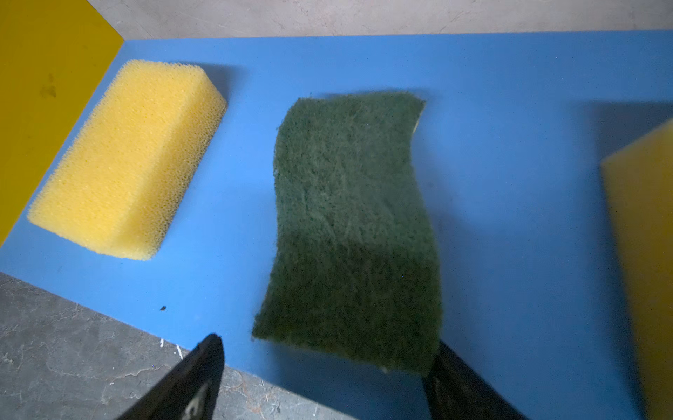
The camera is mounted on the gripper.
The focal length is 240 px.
- 3D distance between the spot at pixel [196, 74] and the blue board at [510, 109]: 18cm
- 3D distance between the dark-green wavy sponge at [349, 226] and the yellow sponge at [127, 159]: 13cm
- 3D distance between the spot at pixel [178, 278] and the spot at pixel [86, 376]: 29cm
- 3D distance between the spot at pixel [360, 283] and the spot at pixel [178, 332]: 10cm
- 3D distance between the spot at pixel [446, 224] and the spot at pixel [500, 226]: 2cm
- depth excess of the yellow sponge at [127, 159] over the dark-green wavy sponge at [349, 226]: 3cm
- the blue board at [510, 109]-the spot at pixel [360, 283] closer to camera: The spot at pixel [360, 283]
- the spot at pixel [86, 376] camera range: 28cm
